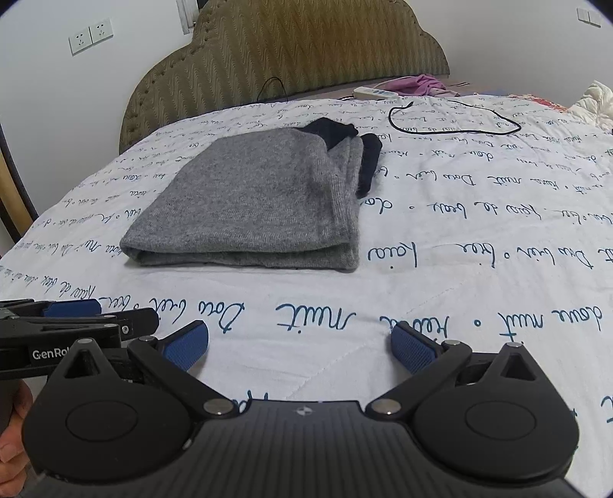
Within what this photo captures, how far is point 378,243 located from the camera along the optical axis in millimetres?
210

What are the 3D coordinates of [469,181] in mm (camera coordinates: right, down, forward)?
(183, -82, 266)

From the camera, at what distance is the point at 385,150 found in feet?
1.151

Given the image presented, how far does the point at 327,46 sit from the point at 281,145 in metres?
1.179

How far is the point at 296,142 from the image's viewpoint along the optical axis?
291 millimetres

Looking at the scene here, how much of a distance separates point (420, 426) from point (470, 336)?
0.113m

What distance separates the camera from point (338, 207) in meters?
0.187

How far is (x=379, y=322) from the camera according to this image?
158 mm

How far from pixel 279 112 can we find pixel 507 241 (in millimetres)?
591

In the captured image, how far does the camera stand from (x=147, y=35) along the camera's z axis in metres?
0.706

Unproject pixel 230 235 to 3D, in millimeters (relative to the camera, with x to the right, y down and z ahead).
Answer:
(-53, -15, 203)

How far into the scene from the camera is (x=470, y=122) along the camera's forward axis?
433 millimetres

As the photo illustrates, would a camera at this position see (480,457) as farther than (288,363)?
No

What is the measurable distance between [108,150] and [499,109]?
1.251 m

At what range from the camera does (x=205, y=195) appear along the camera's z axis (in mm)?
260

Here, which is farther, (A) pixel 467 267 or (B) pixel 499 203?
(B) pixel 499 203

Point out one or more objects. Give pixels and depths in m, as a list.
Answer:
- dark cuff [337,130]: 0.298 m

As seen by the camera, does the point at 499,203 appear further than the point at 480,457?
Yes
